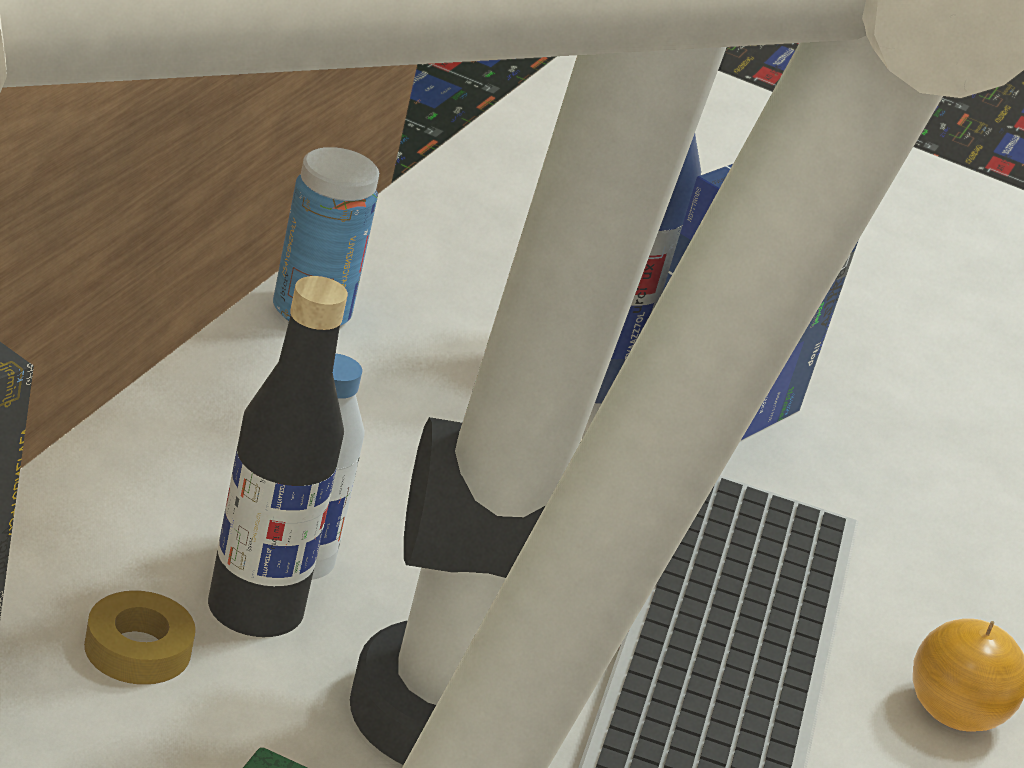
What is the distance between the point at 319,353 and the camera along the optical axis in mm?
1314

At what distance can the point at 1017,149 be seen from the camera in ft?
13.662

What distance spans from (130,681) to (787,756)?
39.5 cm

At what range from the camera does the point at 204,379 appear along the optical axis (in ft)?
5.331

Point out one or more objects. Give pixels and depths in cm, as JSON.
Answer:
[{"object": "jar", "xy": [328, 224], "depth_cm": 165.7}]

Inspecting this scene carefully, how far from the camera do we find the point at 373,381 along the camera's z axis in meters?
1.671

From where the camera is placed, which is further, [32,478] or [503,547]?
[32,478]

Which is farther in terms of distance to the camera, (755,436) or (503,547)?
(755,436)

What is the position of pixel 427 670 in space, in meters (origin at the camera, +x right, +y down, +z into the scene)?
(-0.048, 0.164, 1.326)

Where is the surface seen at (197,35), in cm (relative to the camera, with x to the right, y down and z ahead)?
(-10.0, -11.1, 73.8)

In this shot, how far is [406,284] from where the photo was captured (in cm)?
179.7

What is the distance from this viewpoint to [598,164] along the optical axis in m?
1.072

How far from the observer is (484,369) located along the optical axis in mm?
1206

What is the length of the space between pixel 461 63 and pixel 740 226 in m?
3.144

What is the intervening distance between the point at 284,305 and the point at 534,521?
0.500m

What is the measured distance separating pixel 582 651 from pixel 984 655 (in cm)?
58.4

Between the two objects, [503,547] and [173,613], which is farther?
[173,613]

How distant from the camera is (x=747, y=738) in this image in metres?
1.399
